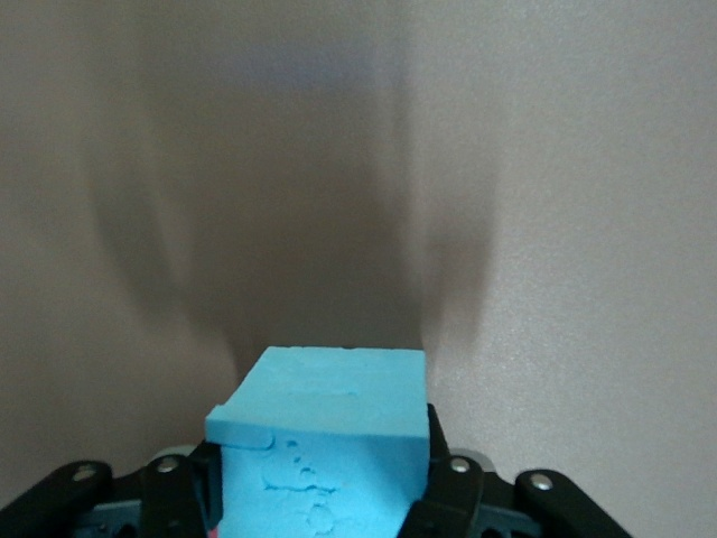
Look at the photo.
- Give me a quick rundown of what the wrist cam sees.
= A light blue block with a dented, pitted front face sits between two black gripper fingers at the bottom of the frame. Behind it is a plain greyish-beige surface with soft, dark shadows or reflections stretching up from the block. Nothing else stands out in the view.
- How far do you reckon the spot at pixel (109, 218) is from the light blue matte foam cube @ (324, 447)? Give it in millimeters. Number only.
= 121
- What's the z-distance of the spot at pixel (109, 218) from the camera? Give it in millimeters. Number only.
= 164
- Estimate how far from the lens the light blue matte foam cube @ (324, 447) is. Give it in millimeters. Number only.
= 111
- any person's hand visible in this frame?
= No, none visible.
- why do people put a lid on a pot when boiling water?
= The lid traps heat and steam, so the water boils sooner.
